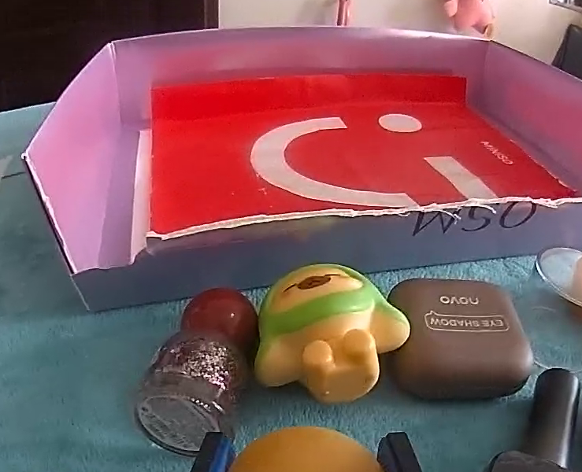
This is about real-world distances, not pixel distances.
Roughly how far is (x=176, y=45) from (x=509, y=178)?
0.241 m

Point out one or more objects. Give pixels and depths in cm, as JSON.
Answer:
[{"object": "green-hatted toy", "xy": [324, 326], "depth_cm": 13.0}, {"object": "eye shadow case", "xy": [457, 341], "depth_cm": 14.4}, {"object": "glitter jar", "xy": [194, 385], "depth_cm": 11.9}]

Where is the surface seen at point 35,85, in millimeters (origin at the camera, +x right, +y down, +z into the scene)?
(-592, -377, 995)

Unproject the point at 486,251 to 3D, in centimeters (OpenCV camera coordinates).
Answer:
(8.5, 0.5, 20.1)

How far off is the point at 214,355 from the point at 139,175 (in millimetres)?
172

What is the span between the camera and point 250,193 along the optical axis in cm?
25.3

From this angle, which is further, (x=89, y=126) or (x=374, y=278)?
(x=89, y=126)

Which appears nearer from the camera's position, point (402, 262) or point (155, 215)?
point (402, 262)

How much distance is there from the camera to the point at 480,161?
300mm

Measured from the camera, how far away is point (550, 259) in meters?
0.160

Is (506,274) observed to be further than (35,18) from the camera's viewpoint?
No

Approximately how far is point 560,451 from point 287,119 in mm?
284

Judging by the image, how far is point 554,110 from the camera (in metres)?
0.312

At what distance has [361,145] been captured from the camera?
0.311m

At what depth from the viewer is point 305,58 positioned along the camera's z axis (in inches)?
13.74

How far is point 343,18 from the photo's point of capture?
1.185 meters

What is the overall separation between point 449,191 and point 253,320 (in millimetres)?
158

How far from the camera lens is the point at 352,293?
0.138 m
